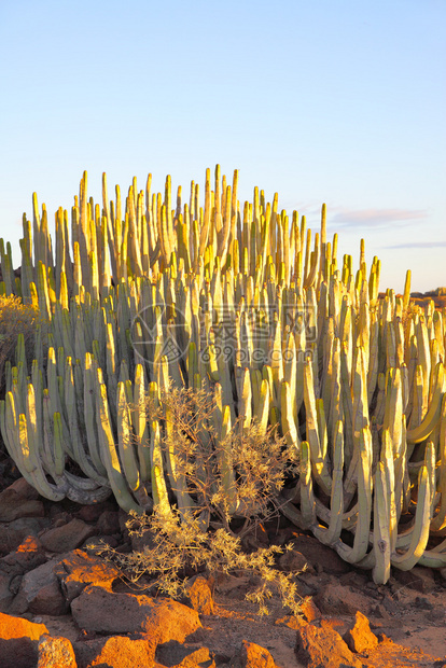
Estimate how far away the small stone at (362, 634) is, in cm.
361.3
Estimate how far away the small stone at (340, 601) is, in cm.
409.8
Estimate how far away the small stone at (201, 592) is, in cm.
391.0
